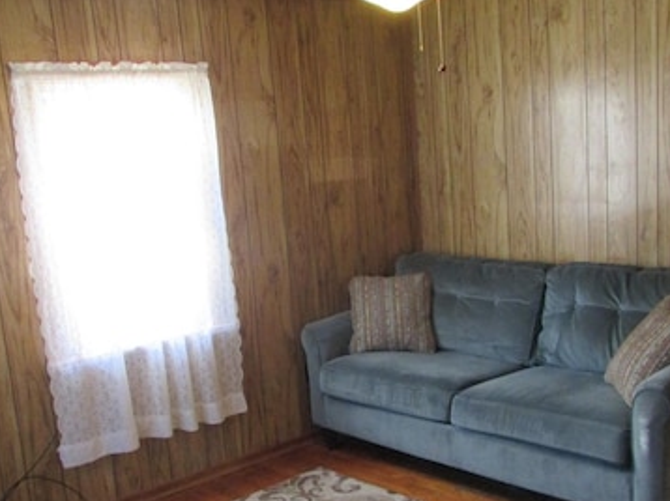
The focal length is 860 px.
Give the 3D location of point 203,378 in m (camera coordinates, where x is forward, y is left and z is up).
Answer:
(4.19, 0.65, -0.63)

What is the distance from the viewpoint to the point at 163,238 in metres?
4.02

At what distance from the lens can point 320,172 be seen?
472 centimetres

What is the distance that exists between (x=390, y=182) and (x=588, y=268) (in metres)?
1.38

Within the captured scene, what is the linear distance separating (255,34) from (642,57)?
1865 mm

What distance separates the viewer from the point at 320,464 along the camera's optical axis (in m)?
4.36

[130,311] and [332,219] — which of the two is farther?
[332,219]

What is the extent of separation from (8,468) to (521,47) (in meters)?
3.19

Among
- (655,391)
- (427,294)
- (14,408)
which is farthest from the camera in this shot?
(427,294)

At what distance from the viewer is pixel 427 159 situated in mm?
5072

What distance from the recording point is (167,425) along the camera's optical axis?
4.04 meters

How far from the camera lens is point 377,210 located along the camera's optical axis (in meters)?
4.99

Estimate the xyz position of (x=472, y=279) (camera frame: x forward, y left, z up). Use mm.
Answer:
(4507, -722, -154)

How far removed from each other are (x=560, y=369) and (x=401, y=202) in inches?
61.3

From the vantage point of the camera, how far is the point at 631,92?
407cm

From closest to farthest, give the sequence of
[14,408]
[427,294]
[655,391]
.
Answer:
[655,391] < [14,408] < [427,294]

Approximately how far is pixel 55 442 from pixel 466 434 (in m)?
1.83

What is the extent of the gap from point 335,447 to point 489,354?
0.98 m

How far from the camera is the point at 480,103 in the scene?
187 inches

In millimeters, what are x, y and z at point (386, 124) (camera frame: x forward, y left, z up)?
(4999, -296, 716)

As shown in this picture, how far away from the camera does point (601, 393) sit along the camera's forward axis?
138 inches

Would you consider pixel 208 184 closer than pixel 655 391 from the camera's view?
No
